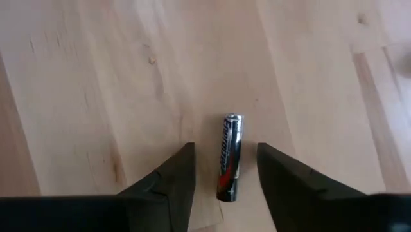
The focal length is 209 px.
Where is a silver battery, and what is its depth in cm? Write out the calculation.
Position in the image: (229, 158)
Edge pixels: (226, 201), (234, 114)
Size in the image = sqrt((234 - 226)^2 + (201 - 114)^2) = 87 px
Actual size: about 4.0 cm
Depth = focal length * actual size / size in the image = 209 * 4.0 / 87 = 9.6 cm
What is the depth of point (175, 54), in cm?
9.9
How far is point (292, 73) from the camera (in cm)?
10.1
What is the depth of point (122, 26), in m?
0.097
